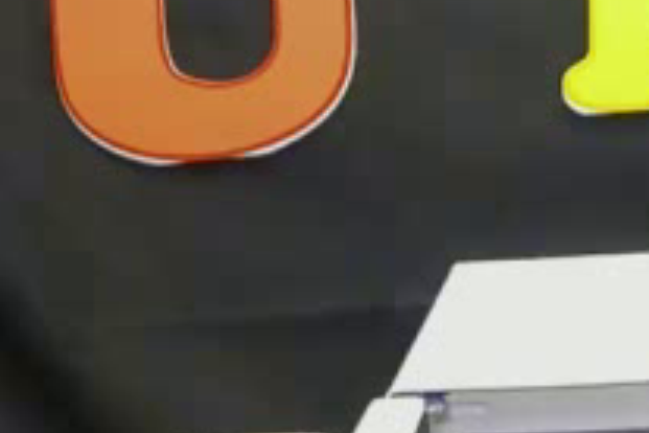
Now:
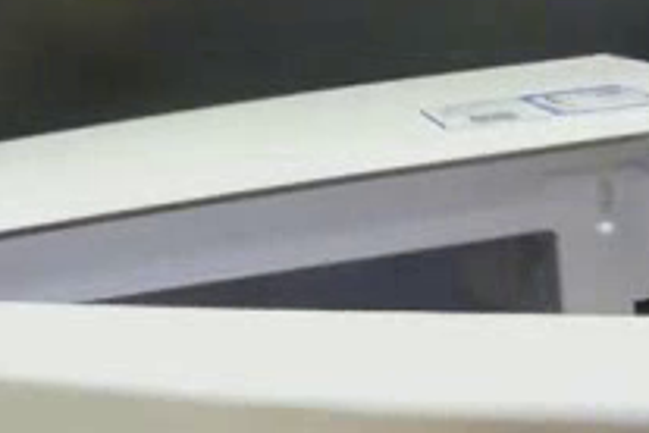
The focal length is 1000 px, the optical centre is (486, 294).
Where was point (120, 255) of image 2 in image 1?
out of view
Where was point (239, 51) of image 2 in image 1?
out of view
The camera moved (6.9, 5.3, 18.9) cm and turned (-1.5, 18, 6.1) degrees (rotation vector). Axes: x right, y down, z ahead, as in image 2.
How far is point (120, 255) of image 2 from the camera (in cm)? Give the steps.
Same point in image 1: out of view, so can't triangulate
Depth: about 26.7 cm
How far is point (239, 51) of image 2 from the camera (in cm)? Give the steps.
Same point in image 1: out of view, so can't triangulate
Depth: about 65.4 cm
